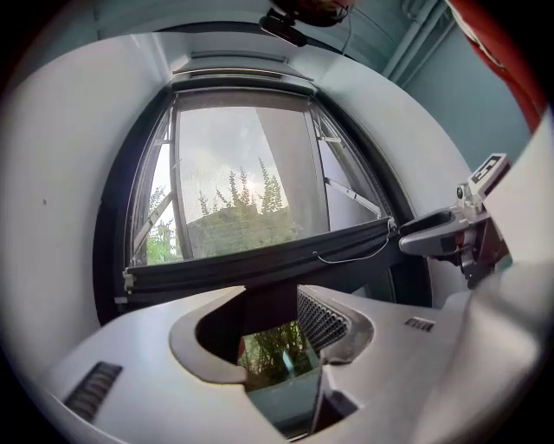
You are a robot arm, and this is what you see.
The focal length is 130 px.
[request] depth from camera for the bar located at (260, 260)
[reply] 20.2 cm
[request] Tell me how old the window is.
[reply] Can't tell from the photo.
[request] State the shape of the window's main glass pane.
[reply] The main glass pane is roughly rectangular.
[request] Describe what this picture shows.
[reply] A wide-angle view past a pale gripper's jaws shows a dark-framed window propped open, with green plants and a cloudy sky outside.
